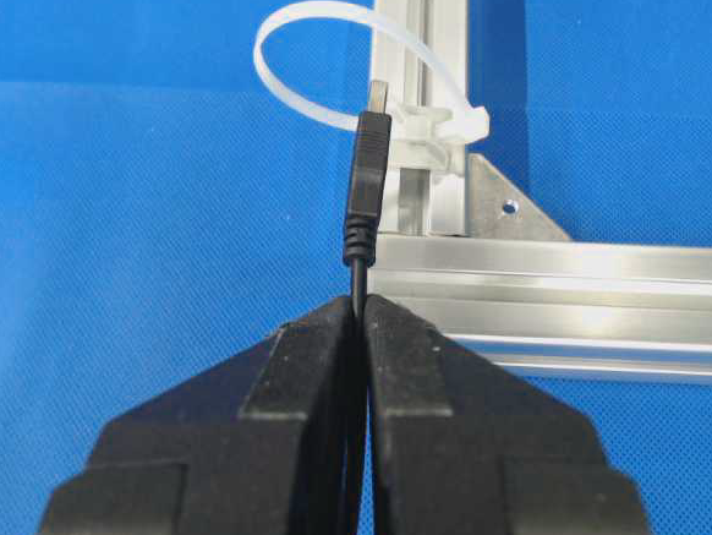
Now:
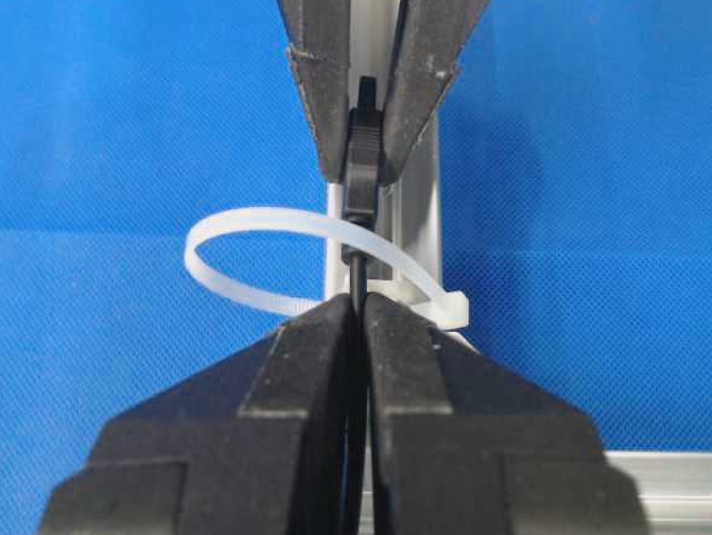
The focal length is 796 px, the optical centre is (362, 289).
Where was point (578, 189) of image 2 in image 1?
[596, 60]
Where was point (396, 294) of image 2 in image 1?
[430, 117]
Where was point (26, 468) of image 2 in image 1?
[108, 270]
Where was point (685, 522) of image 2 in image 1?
[674, 310]
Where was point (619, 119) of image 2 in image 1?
[636, 4]
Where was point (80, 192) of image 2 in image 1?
[157, 55]
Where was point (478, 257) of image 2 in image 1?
[504, 114]
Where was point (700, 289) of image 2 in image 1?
[703, 144]
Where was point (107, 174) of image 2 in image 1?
[180, 41]
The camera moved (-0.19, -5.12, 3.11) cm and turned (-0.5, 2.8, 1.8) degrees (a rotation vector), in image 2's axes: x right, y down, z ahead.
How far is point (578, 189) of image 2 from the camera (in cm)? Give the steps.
Match in image 1: (596, 60)
Lens distortion: small
Corrected for the turn = (596, 60) rotated by (0.5, -2.8, -1.8) degrees = (548, 49)
Parallax in y = 49 - 189 = -140 px
Pixels from centre = 49 - 289 = -240 px
Depth = (focal length × move down - pixels from centre × move ahead) / parallax = (796 × (-5.12) - (-240) × 3.11) / (-140) = (-4075.52 - (-746.4)) / (-140) = -3329.12 / (-140) = 23.8 cm
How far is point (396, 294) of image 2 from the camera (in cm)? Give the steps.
Match in image 1: (430, 117)
Lens distortion: small
Corrected for the turn = (430, 117) rotated by (0.5, -2.8, -1.8) degrees = (386, 109)
Parallax in y = 109 - 294 = -185 px
Pixels from centre = 109 - 289 = -180 px
Depth = (focal length × move down - pixels from centre × move ahead) / parallax = (796 × (-5.12) - (-180) × 3.11) / (-185) = (-4075.52 - (-559.8)) / (-185) = -3515.72 / (-185) = 19.0 cm
